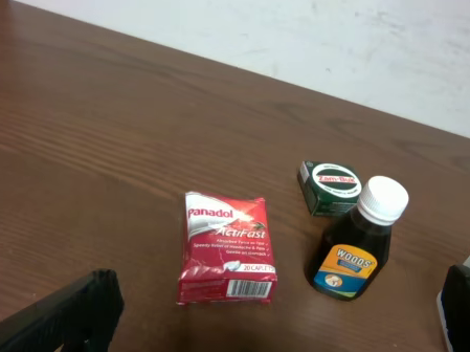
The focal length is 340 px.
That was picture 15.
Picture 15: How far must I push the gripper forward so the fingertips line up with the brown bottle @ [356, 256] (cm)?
Around 12.1 cm

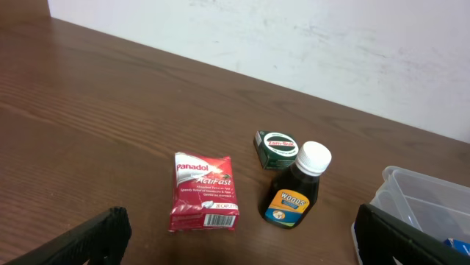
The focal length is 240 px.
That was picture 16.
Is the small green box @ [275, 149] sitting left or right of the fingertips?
Right

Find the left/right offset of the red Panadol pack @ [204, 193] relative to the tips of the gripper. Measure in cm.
3.4 cm left

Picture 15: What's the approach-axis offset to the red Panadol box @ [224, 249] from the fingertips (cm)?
Around 12.5 cm

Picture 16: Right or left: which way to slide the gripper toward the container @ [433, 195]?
Right

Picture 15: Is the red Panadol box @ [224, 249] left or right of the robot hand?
Left

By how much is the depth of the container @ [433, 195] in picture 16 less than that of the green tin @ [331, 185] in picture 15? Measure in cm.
10.0 cm

